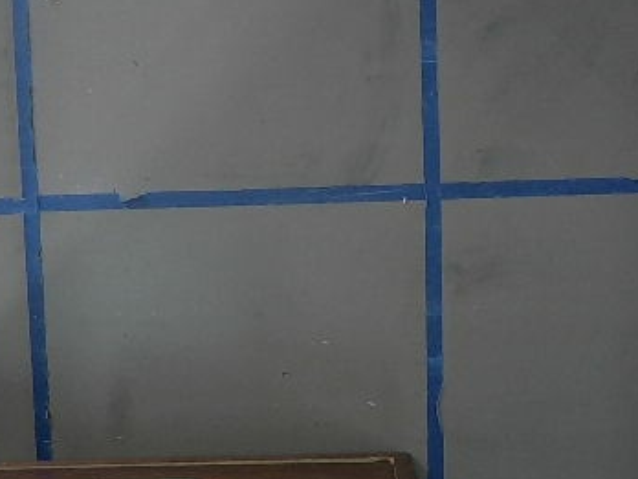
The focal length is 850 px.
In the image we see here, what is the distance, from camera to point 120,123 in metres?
0.514

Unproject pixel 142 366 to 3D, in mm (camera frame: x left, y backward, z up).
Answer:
(108, -521, -78)

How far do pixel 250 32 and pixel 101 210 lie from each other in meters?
0.138

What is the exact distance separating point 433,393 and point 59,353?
23.0 centimetres

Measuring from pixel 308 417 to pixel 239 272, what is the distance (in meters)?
0.099

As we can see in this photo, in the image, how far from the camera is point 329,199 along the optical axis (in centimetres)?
51.1

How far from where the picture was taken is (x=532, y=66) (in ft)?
1.650

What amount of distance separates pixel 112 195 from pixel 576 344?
0.294 metres

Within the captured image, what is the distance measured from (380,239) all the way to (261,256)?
0.072 metres

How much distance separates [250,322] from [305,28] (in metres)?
0.178

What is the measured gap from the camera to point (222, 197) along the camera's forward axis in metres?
0.514

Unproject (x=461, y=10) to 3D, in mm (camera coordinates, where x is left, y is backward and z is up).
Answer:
(-83, -503, 134)

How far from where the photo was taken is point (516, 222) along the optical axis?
50.8 centimetres

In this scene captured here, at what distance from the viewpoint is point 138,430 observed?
0.523 m

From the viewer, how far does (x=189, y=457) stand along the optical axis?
0.519 meters

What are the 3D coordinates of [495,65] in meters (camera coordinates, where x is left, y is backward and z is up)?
(-0.104, -0.504, 0.102)

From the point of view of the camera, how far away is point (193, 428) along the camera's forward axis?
522 mm

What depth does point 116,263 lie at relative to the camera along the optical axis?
518mm
